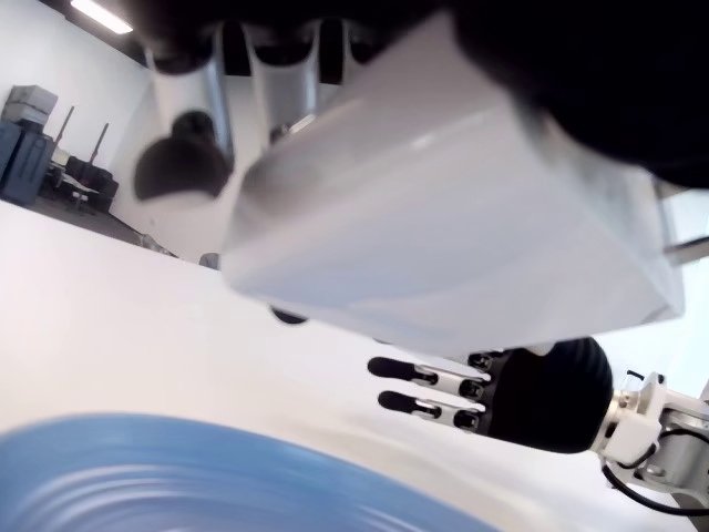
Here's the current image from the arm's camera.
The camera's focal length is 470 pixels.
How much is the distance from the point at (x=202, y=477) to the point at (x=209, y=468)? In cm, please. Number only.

0.5

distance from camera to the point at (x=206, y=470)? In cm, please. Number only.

13.0

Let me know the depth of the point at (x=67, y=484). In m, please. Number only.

0.088

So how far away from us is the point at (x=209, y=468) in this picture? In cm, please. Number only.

13.1

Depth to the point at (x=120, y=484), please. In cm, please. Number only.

10.3

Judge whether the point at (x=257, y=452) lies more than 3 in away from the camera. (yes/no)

Yes

